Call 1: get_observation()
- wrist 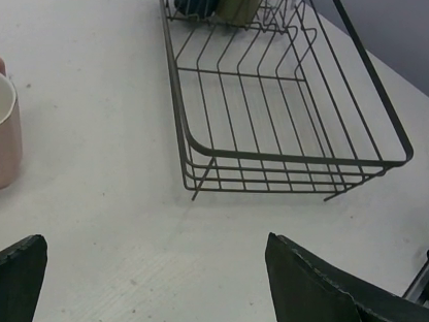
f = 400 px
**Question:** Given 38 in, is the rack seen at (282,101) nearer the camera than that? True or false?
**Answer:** True

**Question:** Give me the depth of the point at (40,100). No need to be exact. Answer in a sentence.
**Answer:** From the look of it, the point at (40,100) is 19 in from the camera.

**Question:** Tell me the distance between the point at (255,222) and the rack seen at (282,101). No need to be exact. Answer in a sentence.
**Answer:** The rack seen at (282,101) lies at a distance from the point at (255,222) of about 8 in.

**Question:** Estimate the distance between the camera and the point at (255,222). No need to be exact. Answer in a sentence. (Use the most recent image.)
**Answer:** The z-distance from the camera to the point at (255,222) is 19 in.

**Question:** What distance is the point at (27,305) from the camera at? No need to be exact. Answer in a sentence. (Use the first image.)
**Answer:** The camera's distance to the point at (27,305) comes out to 5 in.

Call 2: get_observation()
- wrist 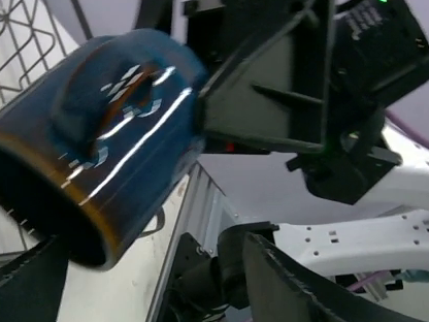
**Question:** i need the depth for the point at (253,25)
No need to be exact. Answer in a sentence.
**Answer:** From where the picture was taken, the point at (253,25) is about 9 in away.

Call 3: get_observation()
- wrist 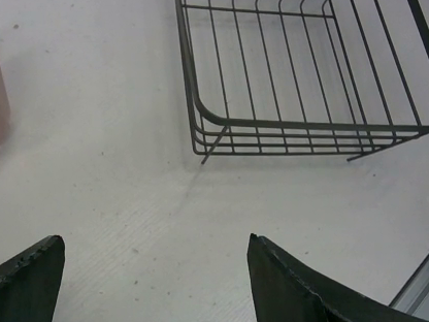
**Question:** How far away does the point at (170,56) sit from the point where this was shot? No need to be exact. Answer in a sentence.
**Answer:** The estimated depth of the point at (170,56) from the camera is 19 in.

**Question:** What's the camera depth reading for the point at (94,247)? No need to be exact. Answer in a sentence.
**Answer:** From the look of it, the point at (94,247) is 14 in from the camera.

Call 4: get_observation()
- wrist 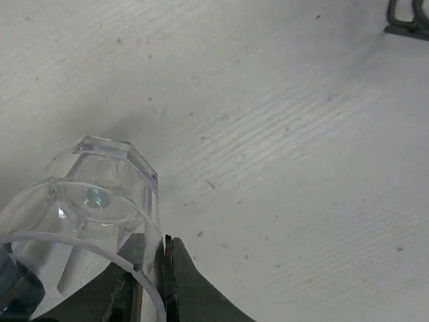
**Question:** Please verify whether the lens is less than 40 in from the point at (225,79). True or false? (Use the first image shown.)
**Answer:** True

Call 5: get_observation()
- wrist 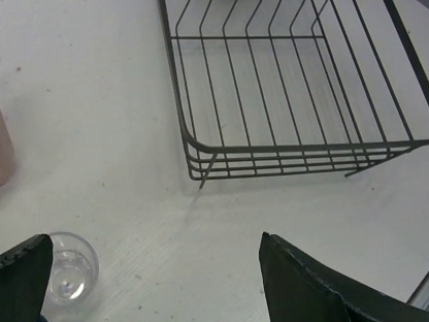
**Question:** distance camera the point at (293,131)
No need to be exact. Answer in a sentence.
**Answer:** The distance from the camera to the point at (293,131) is 20 in.

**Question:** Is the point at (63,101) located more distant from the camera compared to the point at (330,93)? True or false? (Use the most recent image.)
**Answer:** False

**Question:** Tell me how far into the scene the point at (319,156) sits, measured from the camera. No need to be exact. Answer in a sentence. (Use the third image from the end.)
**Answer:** The camera sees the point at (319,156) at a depth of 19 in.

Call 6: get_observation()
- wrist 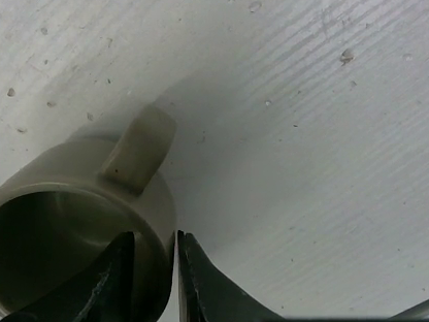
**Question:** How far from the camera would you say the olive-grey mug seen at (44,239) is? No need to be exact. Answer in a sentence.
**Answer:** The olive-grey mug seen at (44,239) appears at a camera distance of 6 in.

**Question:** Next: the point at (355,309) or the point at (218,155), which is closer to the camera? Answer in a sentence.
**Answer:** Out of the point at (355,309) and the point at (218,155), closest to the camera is the point at (218,155).

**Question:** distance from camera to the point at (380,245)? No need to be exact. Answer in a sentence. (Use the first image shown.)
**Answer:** From where the picture was taken, the point at (380,245) is about 20 in away.

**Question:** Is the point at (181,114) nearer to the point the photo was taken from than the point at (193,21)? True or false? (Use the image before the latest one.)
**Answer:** True

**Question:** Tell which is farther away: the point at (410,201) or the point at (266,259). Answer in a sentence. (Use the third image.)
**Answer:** Comparing the point at (266,259) and the point at (410,201), the more distant object is the point at (410,201).

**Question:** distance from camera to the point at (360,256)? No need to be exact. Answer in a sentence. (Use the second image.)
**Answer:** In camera coordinates, the point at (360,256) has a depth of 18 in.

